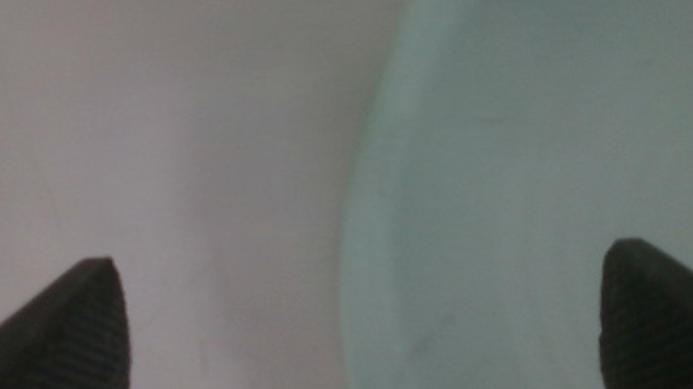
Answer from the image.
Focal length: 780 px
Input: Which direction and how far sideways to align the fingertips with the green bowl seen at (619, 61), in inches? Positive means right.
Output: 2.2
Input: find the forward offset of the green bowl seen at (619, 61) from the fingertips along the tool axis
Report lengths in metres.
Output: 0.060
